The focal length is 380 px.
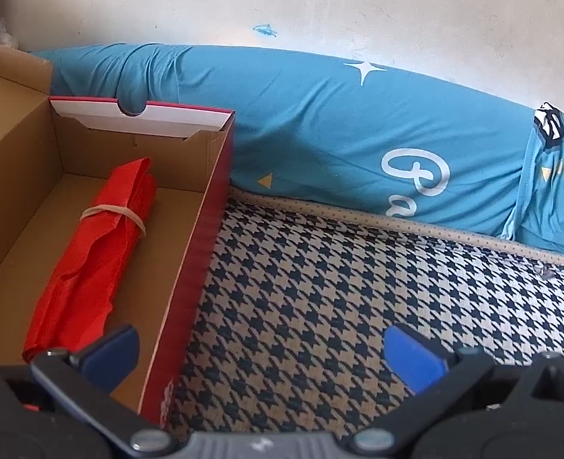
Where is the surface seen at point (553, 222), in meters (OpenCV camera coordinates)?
(0.365, -0.012, 0.416)

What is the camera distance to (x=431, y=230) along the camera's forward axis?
438 mm

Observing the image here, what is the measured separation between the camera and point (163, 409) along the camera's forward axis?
24.0 cm

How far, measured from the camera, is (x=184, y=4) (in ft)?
1.451

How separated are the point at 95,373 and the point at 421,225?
16.38 inches

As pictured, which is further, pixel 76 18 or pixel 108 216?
pixel 76 18

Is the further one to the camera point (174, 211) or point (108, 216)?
point (174, 211)

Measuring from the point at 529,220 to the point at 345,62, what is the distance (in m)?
0.308

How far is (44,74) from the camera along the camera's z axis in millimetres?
364

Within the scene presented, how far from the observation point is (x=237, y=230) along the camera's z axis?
0.437 metres

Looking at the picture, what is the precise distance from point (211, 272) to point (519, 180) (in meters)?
0.384

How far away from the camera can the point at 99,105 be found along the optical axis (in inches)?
15.26

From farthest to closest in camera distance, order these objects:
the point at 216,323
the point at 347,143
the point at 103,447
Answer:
the point at 347,143
the point at 216,323
the point at 103,447

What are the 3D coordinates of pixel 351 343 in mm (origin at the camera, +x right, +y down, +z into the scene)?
(66, 105, 341)

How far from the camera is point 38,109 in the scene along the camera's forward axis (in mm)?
366

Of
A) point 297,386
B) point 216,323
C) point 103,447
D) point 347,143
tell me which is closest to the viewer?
point 103,447

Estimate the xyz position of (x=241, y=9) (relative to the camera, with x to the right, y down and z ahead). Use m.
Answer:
(-0.050, -0.289, 0.439)

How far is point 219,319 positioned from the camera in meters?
0.347

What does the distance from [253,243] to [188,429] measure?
0.216 meters

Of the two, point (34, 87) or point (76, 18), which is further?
point (76, 18)

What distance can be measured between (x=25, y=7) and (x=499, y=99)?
73.3 centimetres

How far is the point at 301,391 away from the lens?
0.999ft

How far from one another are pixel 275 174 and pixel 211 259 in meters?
0.129
